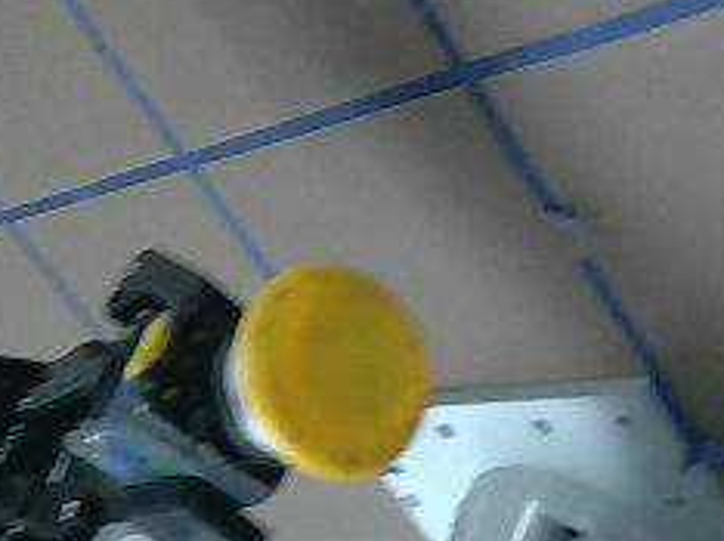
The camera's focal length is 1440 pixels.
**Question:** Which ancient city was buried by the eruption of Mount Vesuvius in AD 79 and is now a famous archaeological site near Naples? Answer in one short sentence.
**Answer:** The city was Pompeii.

**Question:** Hey, how wide's the cap at (335, 372)? Report lengths in mm.
**Answer:** 48 mm

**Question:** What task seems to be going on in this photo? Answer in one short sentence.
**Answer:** A robot gripper seems to be holding or moving a round object with a yellow top above a surface marked with blue lines.

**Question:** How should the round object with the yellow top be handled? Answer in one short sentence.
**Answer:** Grip it firmly but gently around its sides, and keep it steady while moving it.

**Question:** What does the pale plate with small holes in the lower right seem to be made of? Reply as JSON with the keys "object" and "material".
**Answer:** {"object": "pale plate with small holes", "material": "metal"}

